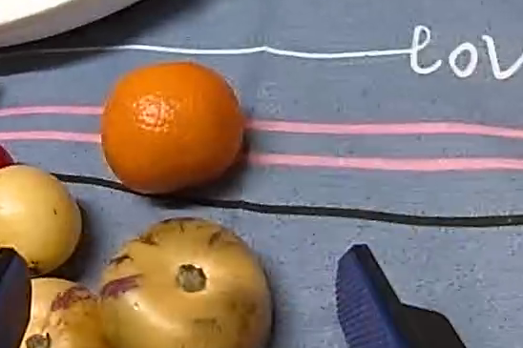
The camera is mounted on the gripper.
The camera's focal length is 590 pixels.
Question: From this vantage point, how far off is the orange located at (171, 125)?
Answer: About 17.3cm.

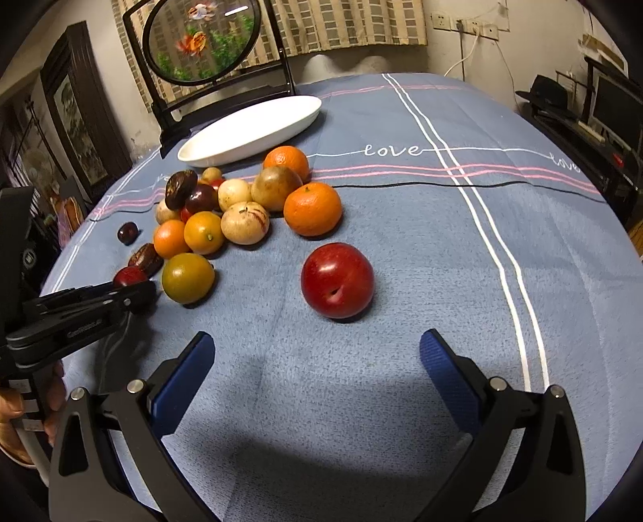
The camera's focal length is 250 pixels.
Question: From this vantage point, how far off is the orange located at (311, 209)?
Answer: About 17.2cm.

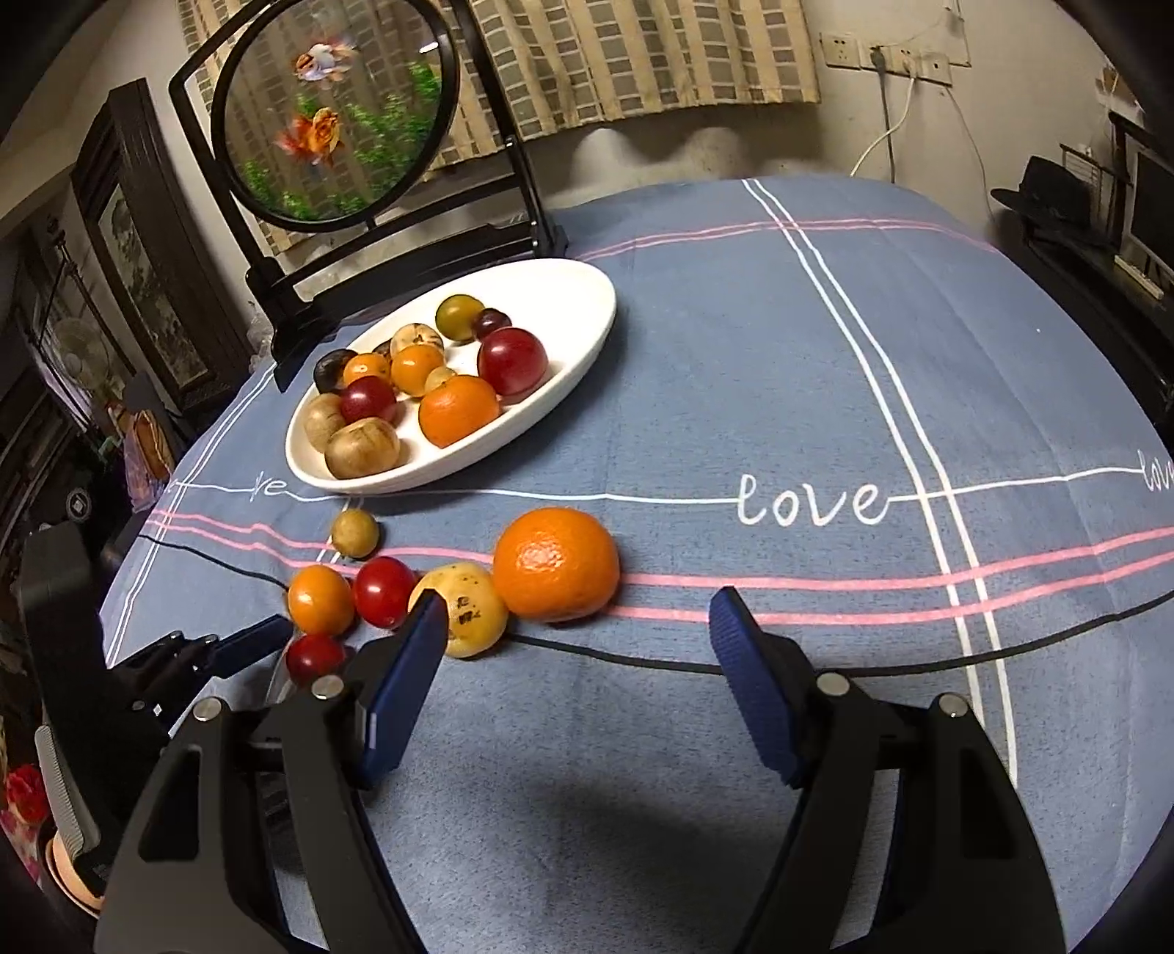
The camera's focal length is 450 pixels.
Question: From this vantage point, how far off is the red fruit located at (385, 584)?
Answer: About 17.6cm.

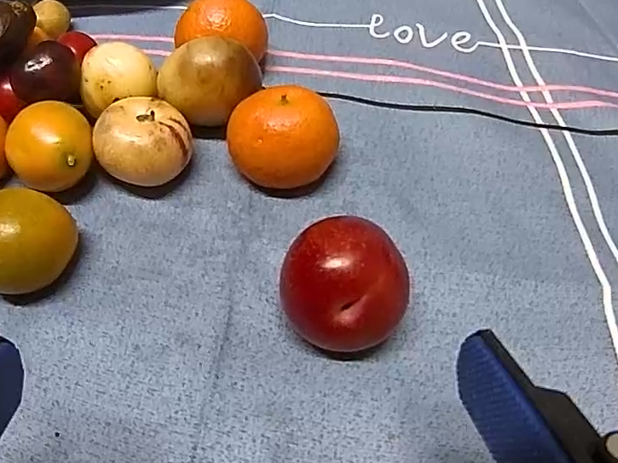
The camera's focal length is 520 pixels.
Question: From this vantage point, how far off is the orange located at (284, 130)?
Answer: About 19.5cm.

